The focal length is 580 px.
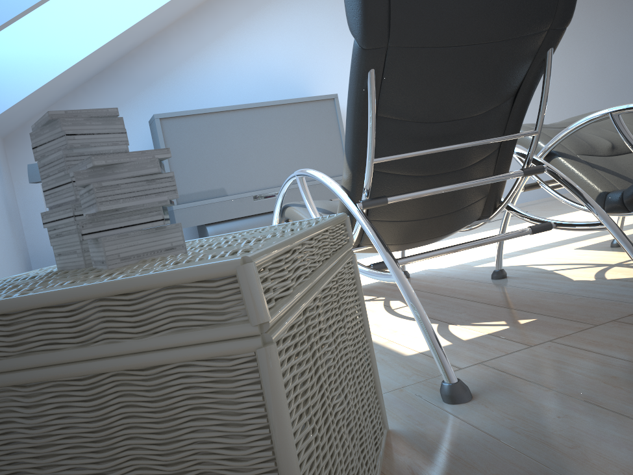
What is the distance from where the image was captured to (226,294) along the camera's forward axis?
0.60 m

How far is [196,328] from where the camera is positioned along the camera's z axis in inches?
23.9

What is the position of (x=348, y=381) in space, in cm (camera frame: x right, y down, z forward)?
(6, 25, 101)

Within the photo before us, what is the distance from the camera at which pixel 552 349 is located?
165 cm

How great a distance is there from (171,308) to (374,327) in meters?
1.76

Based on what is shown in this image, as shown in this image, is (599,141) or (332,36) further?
(332,36)

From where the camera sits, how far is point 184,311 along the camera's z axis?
61cm

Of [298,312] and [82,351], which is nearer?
[82,351]

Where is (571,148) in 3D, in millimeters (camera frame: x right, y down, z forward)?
(1047, -365, 2360)

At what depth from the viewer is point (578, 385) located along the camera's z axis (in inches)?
54.0

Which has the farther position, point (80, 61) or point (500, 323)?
point (80, 61)

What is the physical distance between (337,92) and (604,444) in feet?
16.5

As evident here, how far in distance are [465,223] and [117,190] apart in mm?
1595

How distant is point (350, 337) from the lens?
3.68ft

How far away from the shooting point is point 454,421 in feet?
4.29

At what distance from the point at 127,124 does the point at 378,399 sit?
4.44 metres

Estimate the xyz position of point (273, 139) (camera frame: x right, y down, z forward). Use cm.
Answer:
(-38, -87, 508)

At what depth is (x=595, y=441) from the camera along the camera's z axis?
110 cm

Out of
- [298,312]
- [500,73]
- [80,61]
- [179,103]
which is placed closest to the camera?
[298,312]

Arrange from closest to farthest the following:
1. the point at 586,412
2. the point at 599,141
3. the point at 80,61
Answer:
the point at 586,412, the point at 599,141, the point at 80,61

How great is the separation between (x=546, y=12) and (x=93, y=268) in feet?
4.91

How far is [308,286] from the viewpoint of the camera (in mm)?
797

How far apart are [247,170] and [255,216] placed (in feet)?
1.33
